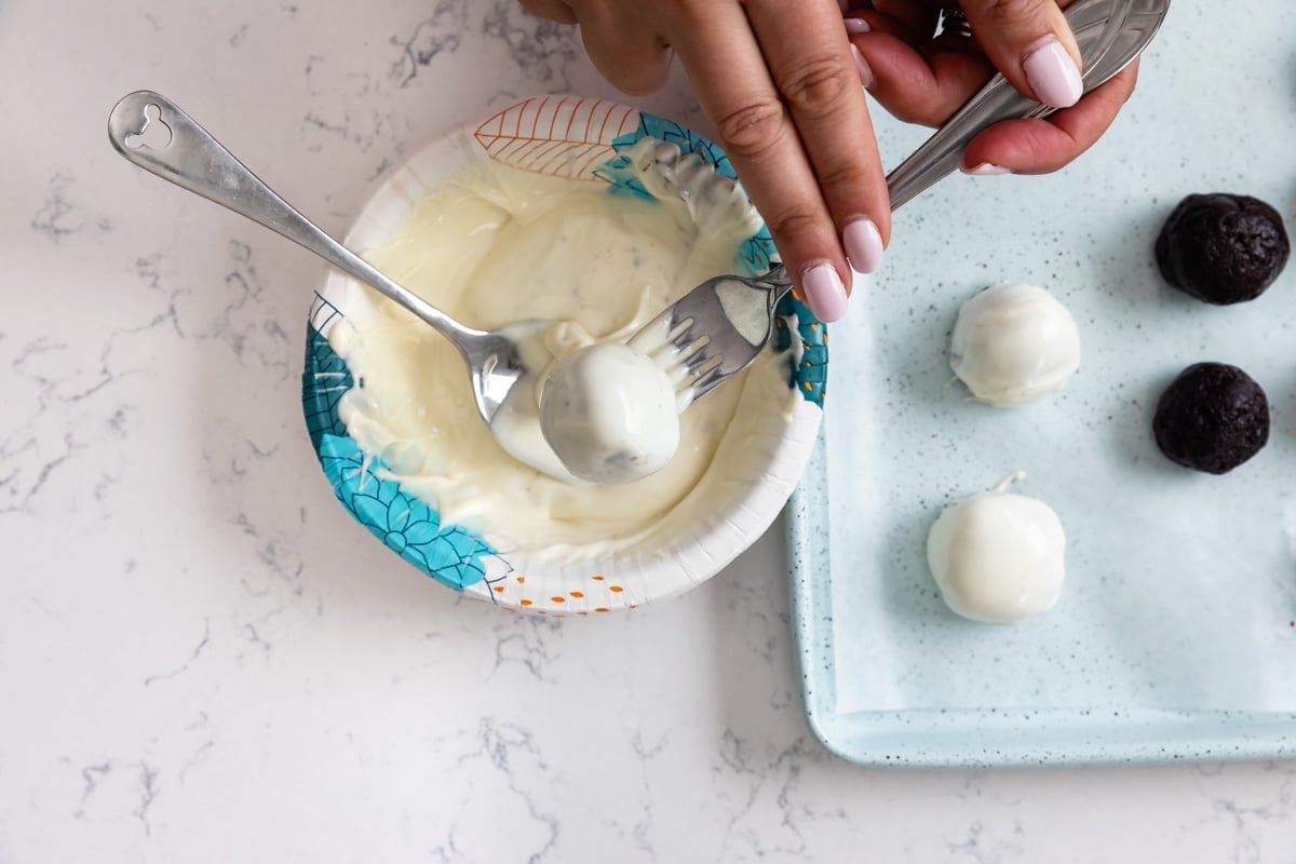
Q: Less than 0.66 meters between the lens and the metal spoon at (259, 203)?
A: Yes.
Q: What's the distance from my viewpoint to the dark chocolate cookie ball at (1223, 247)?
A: 0.41 meters.
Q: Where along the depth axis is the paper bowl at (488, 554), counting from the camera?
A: 0.39 meters.
